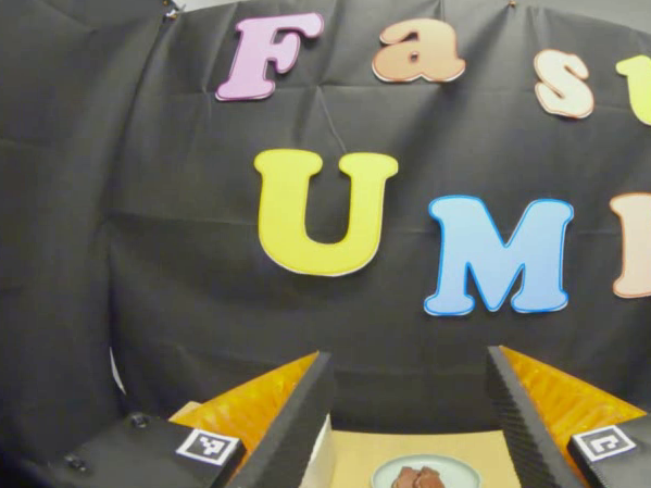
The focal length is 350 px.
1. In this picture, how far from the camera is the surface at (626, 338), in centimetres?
58.7 cm, roughly.
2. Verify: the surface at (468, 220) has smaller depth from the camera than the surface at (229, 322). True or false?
true
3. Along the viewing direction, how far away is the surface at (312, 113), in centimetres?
Looks like 84.3 cm.
